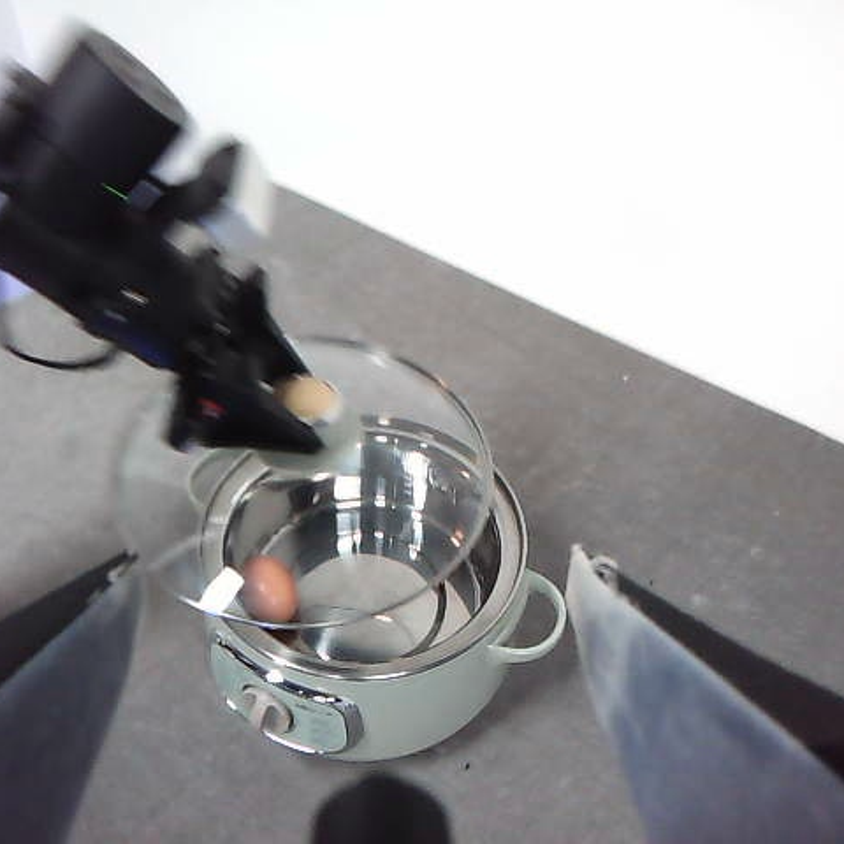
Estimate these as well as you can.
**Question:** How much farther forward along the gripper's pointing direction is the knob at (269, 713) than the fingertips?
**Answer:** around 29.5 centimeters

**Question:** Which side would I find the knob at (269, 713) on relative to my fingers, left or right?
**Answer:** left

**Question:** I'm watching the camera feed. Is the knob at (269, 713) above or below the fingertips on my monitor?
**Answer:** below

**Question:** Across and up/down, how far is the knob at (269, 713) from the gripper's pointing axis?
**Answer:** 6.5 centimeters left and 29.0 centimeters down

